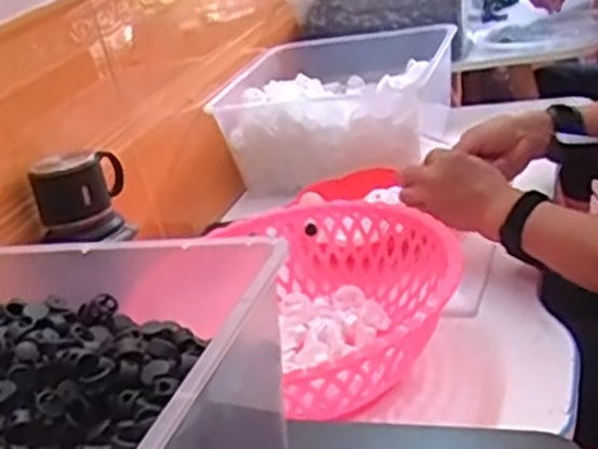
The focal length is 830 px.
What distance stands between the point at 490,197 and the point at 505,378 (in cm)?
18.4

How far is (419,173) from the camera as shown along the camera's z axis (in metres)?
0.836

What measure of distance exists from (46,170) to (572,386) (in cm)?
49.5

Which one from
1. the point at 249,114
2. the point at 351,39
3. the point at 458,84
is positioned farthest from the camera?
the point at 458,84

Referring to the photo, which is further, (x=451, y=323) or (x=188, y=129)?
(x=188, y=129)

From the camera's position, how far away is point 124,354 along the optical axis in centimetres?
47.2

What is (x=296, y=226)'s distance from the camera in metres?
0.870

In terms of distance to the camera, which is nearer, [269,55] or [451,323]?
[451,323]

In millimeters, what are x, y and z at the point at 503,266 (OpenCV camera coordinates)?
(204, 42, 828)

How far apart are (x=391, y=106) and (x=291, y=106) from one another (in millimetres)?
128

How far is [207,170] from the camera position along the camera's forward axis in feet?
3.592

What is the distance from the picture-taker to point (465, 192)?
824 mm

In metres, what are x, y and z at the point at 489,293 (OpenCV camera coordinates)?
(0.186, 0.067, 0.812)

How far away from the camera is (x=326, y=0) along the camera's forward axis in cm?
137.2

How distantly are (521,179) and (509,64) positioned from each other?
435mm

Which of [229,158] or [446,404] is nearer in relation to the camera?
[446,404]

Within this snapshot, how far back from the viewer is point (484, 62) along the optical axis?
136.5cm

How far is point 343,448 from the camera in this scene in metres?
0.531

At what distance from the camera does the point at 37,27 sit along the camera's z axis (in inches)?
31.81

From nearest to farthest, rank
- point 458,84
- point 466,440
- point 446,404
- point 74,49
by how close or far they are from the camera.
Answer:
point 466,440
point 446,404
point 74,49
point 458,84

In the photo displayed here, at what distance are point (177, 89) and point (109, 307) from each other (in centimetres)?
82.9

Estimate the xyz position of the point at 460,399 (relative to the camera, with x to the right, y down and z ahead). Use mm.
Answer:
(137, 149, 709)

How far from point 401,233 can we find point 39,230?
0.343 meters
